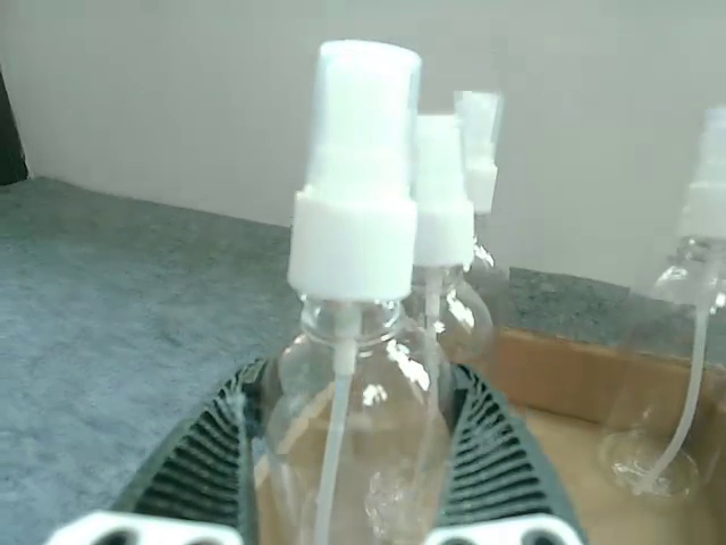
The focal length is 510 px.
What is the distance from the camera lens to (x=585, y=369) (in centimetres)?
22.8

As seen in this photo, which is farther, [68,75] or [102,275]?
[68,75]

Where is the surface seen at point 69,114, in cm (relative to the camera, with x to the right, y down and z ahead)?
(-33.3, -17.3, 55.7)

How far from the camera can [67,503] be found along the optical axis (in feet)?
0.650

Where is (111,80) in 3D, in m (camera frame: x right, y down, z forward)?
(-0.263, -0.192, 0.510)

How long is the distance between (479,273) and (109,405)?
190 mm

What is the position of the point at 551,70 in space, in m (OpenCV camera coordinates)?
(0.115, -0.133, 0.337)

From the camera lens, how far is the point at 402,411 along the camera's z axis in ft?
0.339

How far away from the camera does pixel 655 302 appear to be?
0.594 feet

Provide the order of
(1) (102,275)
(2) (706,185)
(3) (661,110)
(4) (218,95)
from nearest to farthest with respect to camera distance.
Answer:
(2) (706,185) → (3) (661,110) → (1) (102,275) → (4) (218,95)

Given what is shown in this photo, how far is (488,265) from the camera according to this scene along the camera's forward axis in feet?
0.639

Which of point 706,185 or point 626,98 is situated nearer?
point 706,185

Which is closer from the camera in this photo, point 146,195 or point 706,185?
point 706,185

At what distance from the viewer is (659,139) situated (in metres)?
0.325

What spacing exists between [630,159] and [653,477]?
21.2 centimetres

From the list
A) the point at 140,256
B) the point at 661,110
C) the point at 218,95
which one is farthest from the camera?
the point at 218,95

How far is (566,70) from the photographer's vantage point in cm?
33.3

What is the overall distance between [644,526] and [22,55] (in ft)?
2.263

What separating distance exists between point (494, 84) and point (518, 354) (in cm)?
20.6

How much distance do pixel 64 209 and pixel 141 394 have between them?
354 mm

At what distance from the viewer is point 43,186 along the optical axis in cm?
59.3

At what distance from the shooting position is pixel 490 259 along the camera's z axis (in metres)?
0.195

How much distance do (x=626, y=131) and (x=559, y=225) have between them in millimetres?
76
